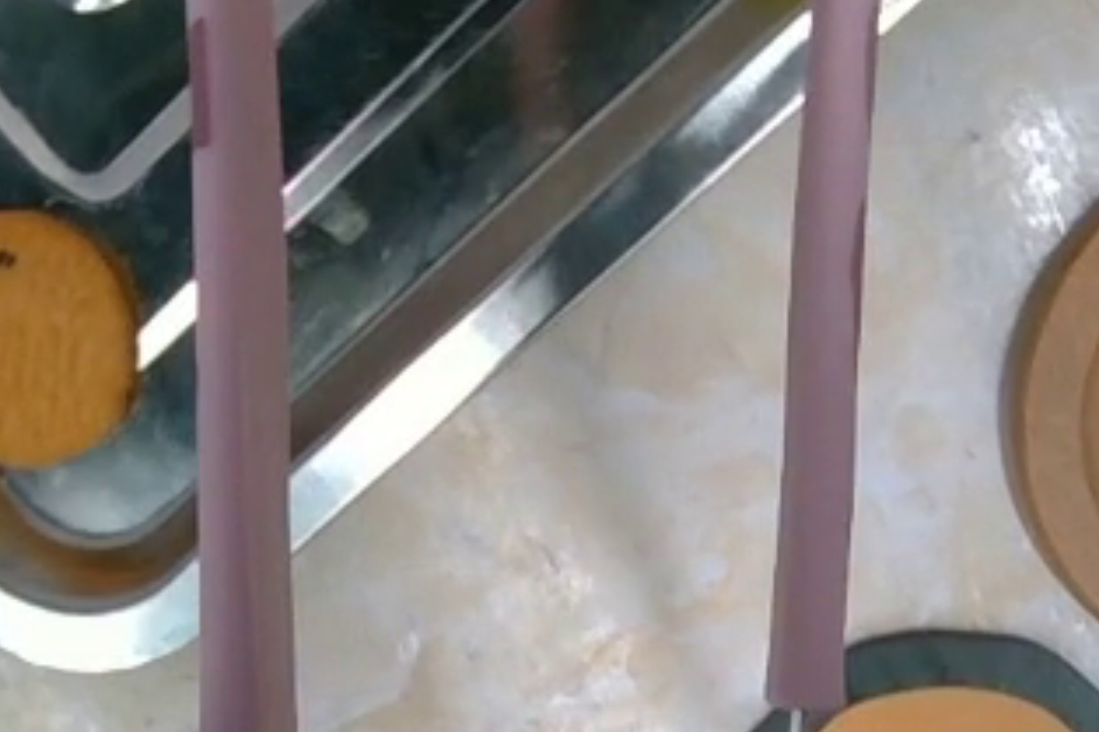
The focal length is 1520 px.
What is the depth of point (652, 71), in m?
0.24
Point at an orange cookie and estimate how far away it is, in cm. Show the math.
Position in the image: (22, 306)
Opposite edges: (21, 211), (21, 464)
Apparent size = 464 − 211 = 253 px
Physical size ≈ 4.2 cm
Distance from the camera = focal length × physical size ÷ apparent size = 1520 × 4.2 ÷ 253 = 25.2 cm
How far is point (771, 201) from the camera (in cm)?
24.1
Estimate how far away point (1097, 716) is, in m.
0.26
